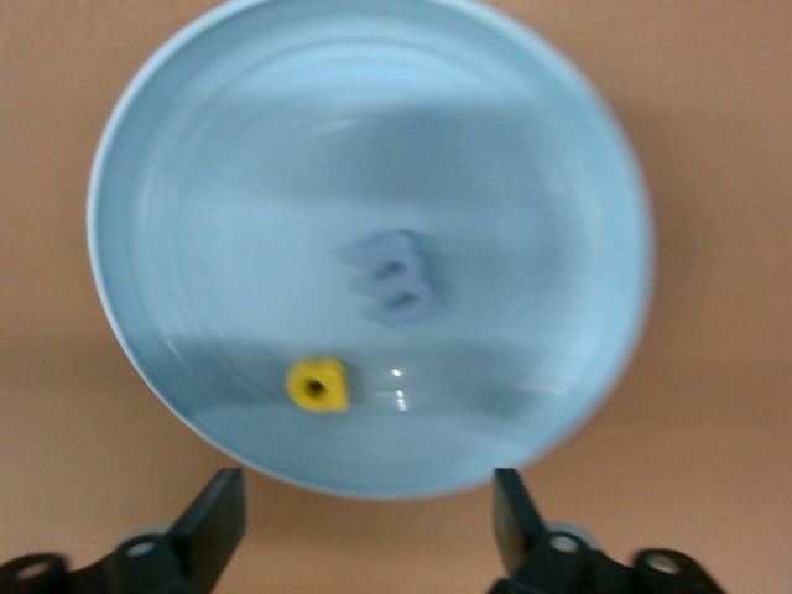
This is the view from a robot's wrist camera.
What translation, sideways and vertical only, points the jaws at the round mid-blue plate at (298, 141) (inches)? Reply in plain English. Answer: The offset is 1.0 inches left and 4.6 inches up.
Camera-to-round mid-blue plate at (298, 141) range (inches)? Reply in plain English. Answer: Close to 6.6 inches.
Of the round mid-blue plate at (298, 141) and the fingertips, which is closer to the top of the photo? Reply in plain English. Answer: The round mid-blue plate at (298, 141) is nearer the top of the photo than the fingertips.
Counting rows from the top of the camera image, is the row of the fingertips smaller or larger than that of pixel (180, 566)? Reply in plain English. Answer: The row number is smaller for the fingertips.
